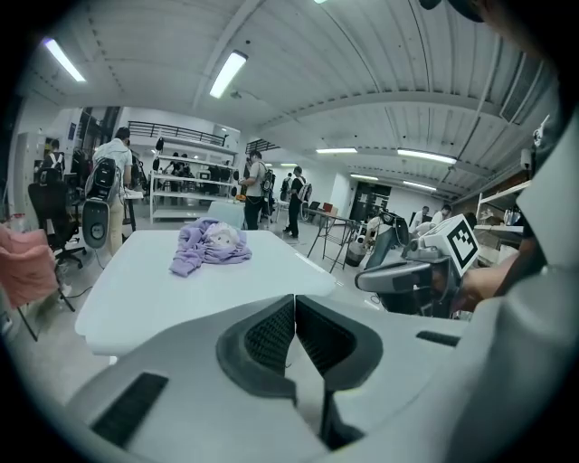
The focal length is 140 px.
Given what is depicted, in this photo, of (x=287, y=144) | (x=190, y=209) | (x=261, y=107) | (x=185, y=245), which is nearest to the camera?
(x=185, y=245)

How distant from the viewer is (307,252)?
9.052ft

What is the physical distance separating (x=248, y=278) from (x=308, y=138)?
4458 millimetres

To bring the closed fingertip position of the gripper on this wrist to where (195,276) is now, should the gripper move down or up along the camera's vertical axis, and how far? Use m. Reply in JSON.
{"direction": "down", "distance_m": 0.087}

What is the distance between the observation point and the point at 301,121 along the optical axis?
275.2 centimetres

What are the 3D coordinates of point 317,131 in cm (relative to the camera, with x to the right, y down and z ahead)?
(67.1, -258.9, 312.2)

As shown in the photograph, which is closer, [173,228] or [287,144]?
[173,228]

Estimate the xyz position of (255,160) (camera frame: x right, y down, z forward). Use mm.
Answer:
(-638, -1223, 2227)

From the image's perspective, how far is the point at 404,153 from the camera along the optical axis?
6.968 feet

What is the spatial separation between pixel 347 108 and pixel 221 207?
2834 millimetres

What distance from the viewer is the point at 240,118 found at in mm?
2961

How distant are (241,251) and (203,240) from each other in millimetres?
158

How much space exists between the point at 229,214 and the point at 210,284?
7.573ft

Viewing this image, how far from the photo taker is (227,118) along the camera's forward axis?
9.763 ft

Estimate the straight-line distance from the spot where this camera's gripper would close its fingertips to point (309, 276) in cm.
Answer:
41.5

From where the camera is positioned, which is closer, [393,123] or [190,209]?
[393,123]

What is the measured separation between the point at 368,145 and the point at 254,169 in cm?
312.0

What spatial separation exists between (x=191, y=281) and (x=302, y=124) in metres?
3.79

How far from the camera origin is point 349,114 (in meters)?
2.05

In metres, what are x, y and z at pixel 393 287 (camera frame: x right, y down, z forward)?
(0.137, 0.077, 0.149)

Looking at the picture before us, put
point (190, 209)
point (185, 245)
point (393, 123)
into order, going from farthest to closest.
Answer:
point (190, 209), point (393, 123), point (185, 245)

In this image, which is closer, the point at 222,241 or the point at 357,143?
the point at 222,241

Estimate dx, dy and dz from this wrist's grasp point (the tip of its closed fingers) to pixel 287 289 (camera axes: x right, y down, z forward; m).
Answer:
(-0.022, 0.135, 0.294)

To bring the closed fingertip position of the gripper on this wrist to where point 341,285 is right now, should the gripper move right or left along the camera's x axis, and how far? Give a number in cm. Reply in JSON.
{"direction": "right", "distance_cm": 70.3}

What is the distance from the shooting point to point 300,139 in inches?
152.26

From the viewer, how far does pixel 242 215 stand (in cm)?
243.9

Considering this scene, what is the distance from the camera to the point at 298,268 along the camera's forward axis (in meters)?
0.54
